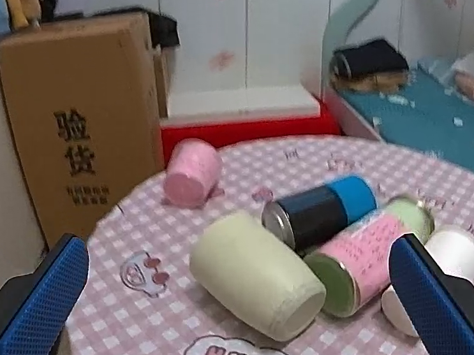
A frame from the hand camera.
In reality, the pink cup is 6.4 cm wide.
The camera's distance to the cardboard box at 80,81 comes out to 103.6 cm.
